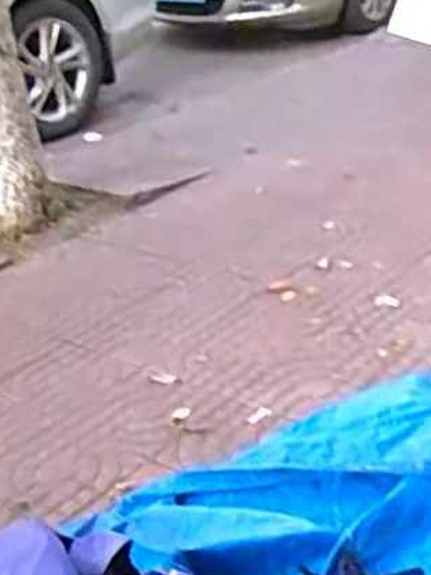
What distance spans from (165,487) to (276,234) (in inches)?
51.82

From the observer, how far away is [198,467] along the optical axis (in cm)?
163.2

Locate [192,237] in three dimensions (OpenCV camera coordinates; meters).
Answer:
(-0.071, -0.151, 2.739)

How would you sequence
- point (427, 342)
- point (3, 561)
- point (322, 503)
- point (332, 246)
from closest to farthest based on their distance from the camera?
point (3, 561)
point (322, 503)
point (427, 342)
point (332, 246)

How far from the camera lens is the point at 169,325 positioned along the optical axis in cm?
224.1

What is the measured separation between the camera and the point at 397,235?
2658 millimetres

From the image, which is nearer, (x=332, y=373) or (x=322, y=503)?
(x=322, y=503)

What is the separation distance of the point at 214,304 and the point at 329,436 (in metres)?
0.71

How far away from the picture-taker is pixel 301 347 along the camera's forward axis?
2105mm

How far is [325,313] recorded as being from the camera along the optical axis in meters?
2.26

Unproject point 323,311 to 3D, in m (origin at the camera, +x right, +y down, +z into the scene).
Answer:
(0.273, 0.064, 2.276)

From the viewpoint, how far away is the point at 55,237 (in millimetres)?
2884

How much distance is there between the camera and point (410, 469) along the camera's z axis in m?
1.54

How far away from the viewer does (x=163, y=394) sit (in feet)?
6.42

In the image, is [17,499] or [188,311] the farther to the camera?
[188,311]

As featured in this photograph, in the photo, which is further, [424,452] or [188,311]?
[188,311]

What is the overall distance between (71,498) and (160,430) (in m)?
0.26

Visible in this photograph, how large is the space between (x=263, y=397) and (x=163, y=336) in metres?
0.38

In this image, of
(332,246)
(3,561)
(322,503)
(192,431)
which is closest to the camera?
(3,561)

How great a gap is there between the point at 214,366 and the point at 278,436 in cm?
37.1

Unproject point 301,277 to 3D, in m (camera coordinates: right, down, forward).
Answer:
(0.235, -0.026, 2.469)

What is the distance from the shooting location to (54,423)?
187.2 centimetres

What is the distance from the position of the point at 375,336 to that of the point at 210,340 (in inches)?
15.36
